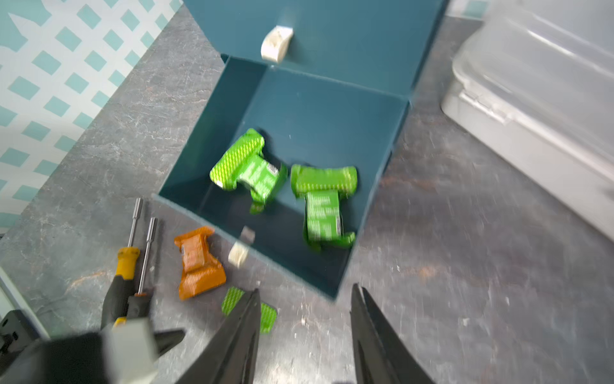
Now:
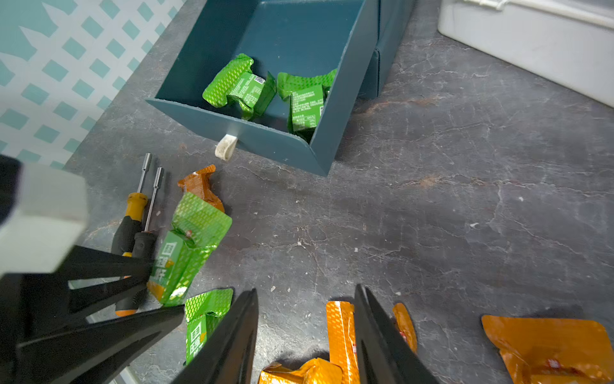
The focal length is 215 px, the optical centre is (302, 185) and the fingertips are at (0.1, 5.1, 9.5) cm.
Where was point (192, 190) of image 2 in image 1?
[191, 253]
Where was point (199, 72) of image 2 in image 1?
[206, 141]
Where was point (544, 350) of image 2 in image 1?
out of view
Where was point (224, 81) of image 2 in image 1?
[234, 160]
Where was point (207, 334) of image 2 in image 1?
out of view
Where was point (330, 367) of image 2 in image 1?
out of view
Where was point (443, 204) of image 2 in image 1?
[439, 297]
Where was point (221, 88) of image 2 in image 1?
[230, 167]
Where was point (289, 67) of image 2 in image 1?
[301, 151]
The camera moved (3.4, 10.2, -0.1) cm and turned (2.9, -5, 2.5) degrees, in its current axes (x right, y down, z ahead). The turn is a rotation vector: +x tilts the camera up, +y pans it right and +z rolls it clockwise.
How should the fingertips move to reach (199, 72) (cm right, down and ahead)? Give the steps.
Match in image 1: (206, 141)
Lens distortion: small
Without the rotation = (206, 141) rotated by (-2.9, 5, -2.5) degrees = (227, 157)
Disparity in y = 157 − 72 = 85 px
Pixels from centre = 157 − 185 = -28 px
Depth = (focal length × move down − pixels from centre × move ahead) ÷ disparity = (215 × 10.2 − (-28) × (-0.1)) ÷ 85 = (2193 − 2.8) ÷ 85 = 2190.2 ÷ 85 = 25.8 cm
Right of the camera ≈ -12.3 cm
Down from the camera ≈ -12.6 cm
From the fingertips = (right, down, depth) − fingertips = (-12.3, -12.6, 25.8) − (0.1, 5.1, 9.5) = (-12.4, -17.7, 16.3) cm
Would the fingertips close on that exact spot? no
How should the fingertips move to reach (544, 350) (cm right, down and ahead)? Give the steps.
Match in image 1: out of view, so can't triangulate
Depth ≈ 15.9 cm
Right of the camera ≈ 17.9 cm
Down from the camera ≈ 11.4 cm
From the fingertips = (right, down, depth) − fingertips = (17.9, 11.4, 15.9) − (0.1, 5.1, 9.5) = (17.8, 6.3, 6.4) cm
Would the fingertips close on that exact spot? no
